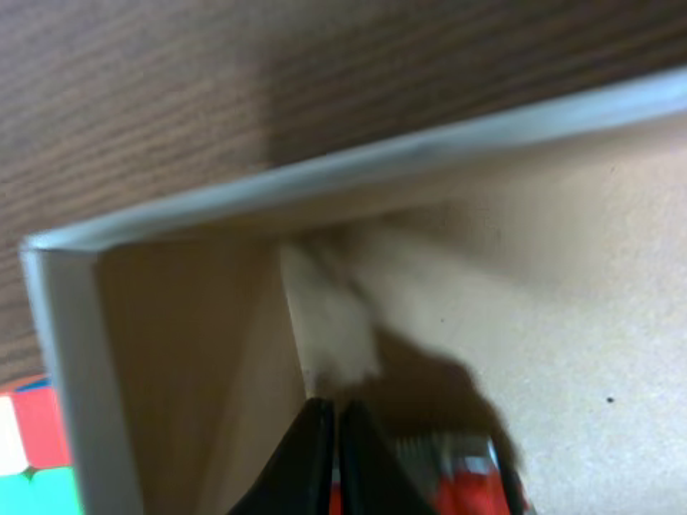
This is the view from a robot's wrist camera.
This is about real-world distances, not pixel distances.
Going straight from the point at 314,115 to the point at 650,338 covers 129 millimetres.
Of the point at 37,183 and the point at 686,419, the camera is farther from the point at 37,183.
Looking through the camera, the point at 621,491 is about 148 millimetres away.
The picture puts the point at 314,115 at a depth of 161 millimetres.
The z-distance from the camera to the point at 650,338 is 143 millimetres.
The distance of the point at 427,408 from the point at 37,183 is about 178 millimetres.
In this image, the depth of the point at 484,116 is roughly 149 millimetres.
